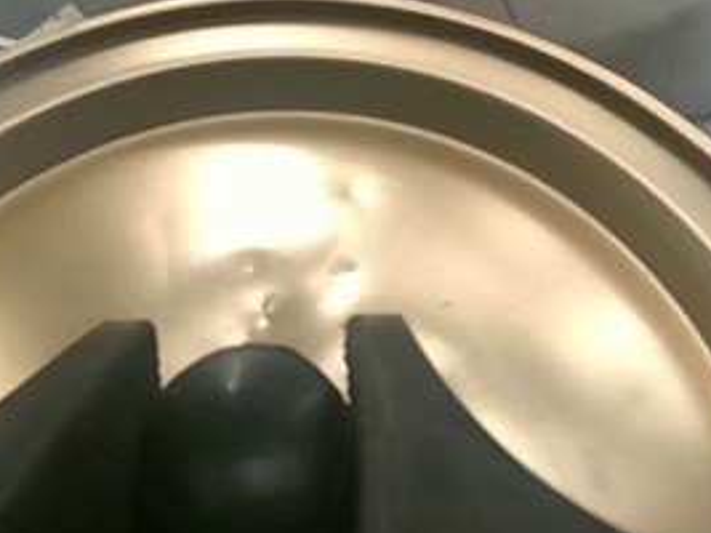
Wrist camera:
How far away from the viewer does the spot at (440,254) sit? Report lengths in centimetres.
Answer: Approx. 14.8 centimetres
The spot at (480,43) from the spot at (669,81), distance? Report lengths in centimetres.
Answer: Approx. 221.6 centimetres
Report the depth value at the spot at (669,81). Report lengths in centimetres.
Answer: Approx. 223.0 centimetres
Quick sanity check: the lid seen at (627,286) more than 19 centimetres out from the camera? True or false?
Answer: False
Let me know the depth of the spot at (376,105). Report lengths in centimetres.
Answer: Approx. 15.3 centimetres
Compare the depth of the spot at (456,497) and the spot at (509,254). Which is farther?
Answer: The spot at (509,254)
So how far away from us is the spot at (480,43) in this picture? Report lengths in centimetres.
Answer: Approx. 15.1 centimetres
